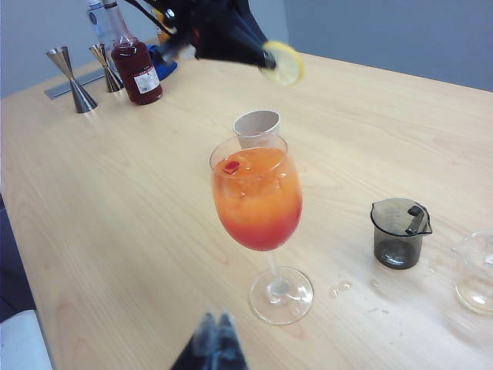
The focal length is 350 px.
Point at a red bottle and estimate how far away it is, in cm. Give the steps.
Location: (131, 57)
Opposite edges: (112, 57), (144, 44)
Size in pixels = sqrt((144 - 112)**2 + (57 - 44)**2) = 35 px
Real size ~ 8.2 cm
Depth = focal length * real size / size in pixels = 350 * 8.2 / 35 = 82.0 cm
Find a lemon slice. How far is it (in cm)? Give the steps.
Location: (288, 72)
Opposite edges: (273, 80), (289, 46)
Size in pixels = sqrt((289 - 273)**2 + (80 - 46)**2) = 38 px
Real size ~ 4.0 cm
Depth = focal length * real size / size in pixels = 350 * 4.0 / 38 = 36.8 cm
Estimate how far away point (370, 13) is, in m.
1.74
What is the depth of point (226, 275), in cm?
44.0
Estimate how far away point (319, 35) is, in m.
2.07
